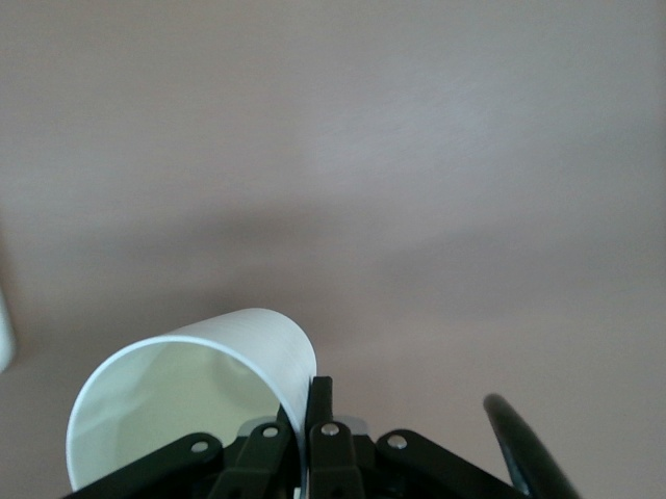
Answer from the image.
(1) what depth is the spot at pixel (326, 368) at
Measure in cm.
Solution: 34.2 centimeters.
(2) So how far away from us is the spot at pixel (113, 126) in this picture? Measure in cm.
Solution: 30.8 centimeters.
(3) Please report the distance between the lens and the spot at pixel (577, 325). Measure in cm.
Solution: 33.6 centimeters.
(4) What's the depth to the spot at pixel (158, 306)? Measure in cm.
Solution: 33.2 centimeters.
